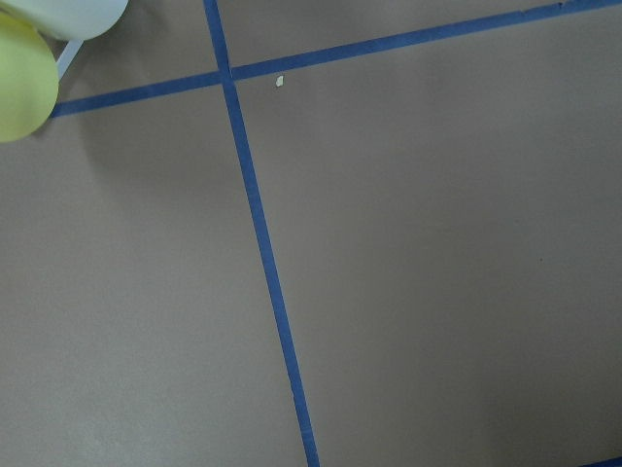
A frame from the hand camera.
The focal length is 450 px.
the spot at pixel 22,450 z-depth:
38 cm
the spot at pixel 267,87 z-depth:
34 cm
the spot at pixel 189,303 z-depth:
37 cm
the spot at pixel 226,269 z-depth:
36 cm
